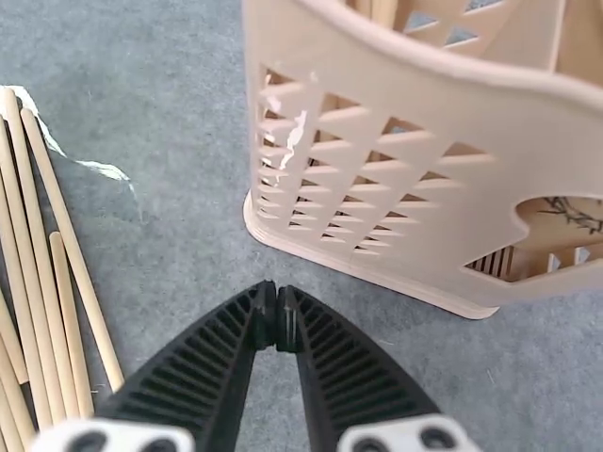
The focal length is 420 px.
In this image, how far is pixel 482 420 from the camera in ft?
0.686

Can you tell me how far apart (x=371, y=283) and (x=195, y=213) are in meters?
0.100

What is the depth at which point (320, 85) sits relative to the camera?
95 millimetres

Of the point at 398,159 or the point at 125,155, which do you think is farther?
the point at 125,155

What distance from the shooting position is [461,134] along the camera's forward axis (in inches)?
3.66

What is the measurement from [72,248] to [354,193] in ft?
0.483

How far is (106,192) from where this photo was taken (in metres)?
0.219

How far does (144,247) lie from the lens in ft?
0.699

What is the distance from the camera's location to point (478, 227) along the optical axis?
131mm

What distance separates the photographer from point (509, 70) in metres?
0.074

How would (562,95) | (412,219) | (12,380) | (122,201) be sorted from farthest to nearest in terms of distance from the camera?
(122,201)
(12,380)
(412,219)
(562,95)

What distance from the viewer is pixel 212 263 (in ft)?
0.707

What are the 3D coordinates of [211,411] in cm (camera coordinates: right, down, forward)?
(-1.9, 3.5, 8.2)

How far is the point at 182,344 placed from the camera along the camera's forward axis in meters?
0.098

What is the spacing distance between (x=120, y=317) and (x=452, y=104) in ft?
0.585

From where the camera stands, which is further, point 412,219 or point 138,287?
point 138,287

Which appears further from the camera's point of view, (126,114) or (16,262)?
(126,114)

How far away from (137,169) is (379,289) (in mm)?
143

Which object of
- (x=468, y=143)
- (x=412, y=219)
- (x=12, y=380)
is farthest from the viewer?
(x=12, y=380)

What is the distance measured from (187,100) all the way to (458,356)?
203 millimetres

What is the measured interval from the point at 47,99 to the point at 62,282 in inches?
4.07

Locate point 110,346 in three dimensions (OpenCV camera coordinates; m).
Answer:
(-0.091, 0.055, 0.195)

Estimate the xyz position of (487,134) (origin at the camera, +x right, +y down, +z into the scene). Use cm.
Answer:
(3.8, -2.0, 9.0)
